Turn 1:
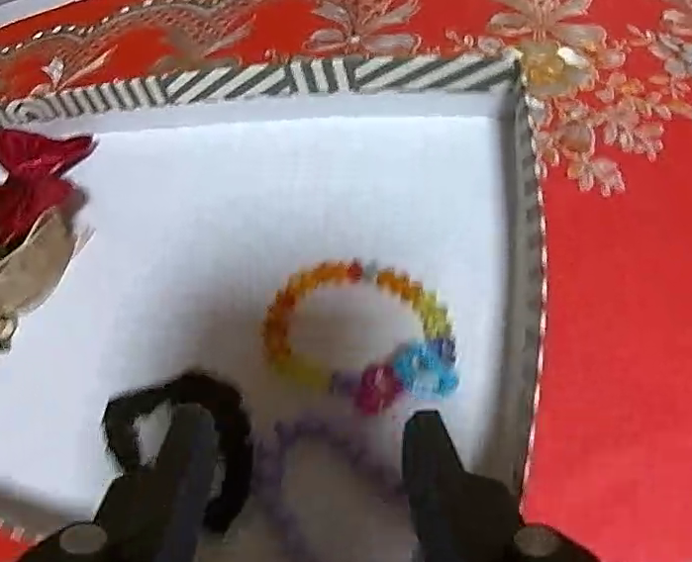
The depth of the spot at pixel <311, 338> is 0.232m.
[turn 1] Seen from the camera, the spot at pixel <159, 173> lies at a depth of 0.298m.
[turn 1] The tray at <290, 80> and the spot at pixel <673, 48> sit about 0.209m from each other.
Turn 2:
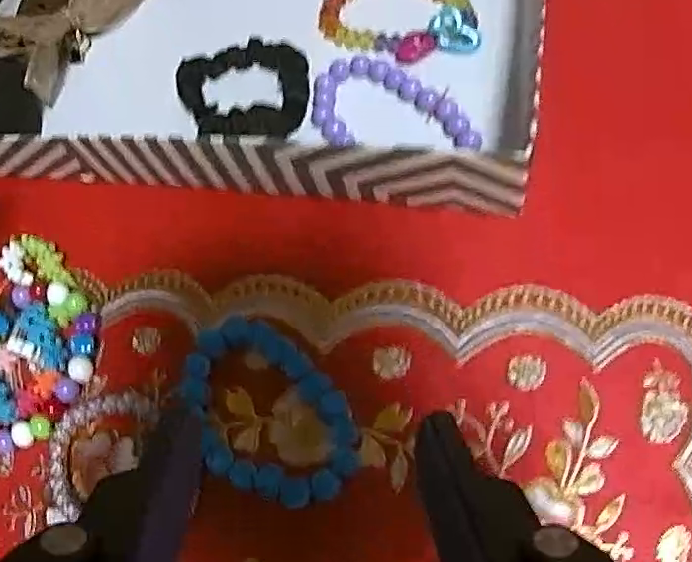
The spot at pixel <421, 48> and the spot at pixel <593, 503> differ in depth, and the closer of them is the spot at pixel <593, 503>.
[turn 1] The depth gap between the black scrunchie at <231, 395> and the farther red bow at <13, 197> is 0.053m.
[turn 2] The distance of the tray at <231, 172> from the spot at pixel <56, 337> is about 0.091m.
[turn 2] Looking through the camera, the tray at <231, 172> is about 0.220m away.
